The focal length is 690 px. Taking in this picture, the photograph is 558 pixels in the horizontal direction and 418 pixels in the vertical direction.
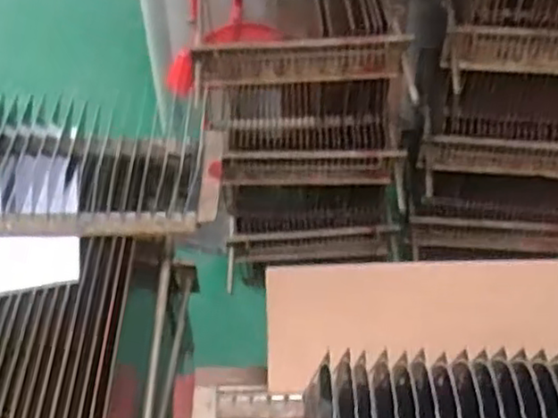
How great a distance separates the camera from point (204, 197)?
0.873 meters

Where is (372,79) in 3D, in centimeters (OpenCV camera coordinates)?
(18.9, -25.9, 143.5)

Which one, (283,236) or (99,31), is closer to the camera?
(283,236)

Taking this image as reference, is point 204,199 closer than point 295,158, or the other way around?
point 204,199

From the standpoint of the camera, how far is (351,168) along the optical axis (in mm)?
1533

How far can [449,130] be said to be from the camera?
4.933ft

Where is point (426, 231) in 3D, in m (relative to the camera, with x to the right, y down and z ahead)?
(0.359, 0.057, 1.700)

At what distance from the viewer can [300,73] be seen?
4.542 feet

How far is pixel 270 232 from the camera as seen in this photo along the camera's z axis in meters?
1.697

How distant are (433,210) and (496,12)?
1.679 feet

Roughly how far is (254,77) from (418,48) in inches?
21.87

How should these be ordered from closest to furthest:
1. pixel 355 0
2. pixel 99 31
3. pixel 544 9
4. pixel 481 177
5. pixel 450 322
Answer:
1. pixel 450 322
2. pixel 544 9
3. pixel 355 0
4. pixel 481 177
5. pixel 99 31

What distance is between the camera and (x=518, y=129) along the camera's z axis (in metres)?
1.483

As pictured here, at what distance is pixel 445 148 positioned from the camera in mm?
1538

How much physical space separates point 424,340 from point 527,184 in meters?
0.931

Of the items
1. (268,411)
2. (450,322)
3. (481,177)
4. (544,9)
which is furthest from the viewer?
(481,177)

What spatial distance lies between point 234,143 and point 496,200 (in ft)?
2.078

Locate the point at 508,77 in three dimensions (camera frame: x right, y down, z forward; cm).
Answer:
(45.0, -25.6, 140.6)

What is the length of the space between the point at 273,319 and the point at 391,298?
147 millimetres

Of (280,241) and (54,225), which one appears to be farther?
(280,241)

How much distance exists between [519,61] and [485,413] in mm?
909

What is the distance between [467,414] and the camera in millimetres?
632

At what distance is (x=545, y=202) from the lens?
1.647m
